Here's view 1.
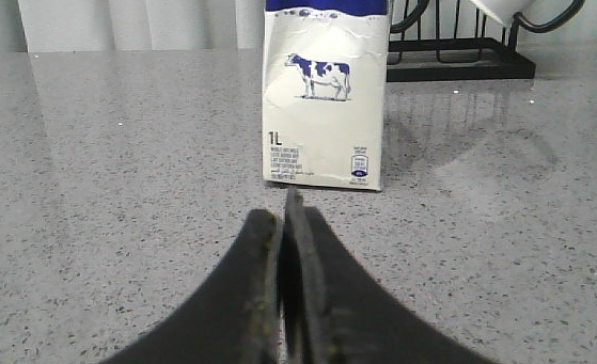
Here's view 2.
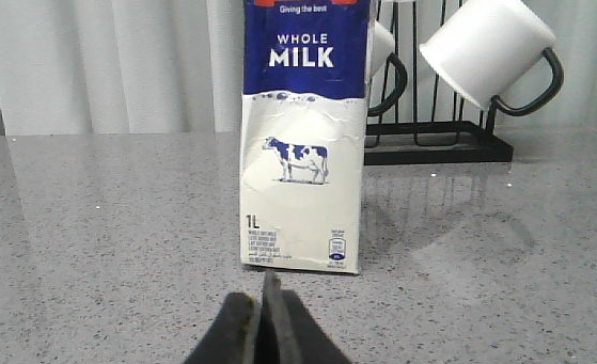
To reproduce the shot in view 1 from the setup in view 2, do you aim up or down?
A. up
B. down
B. down
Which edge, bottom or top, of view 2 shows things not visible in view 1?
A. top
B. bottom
A. top
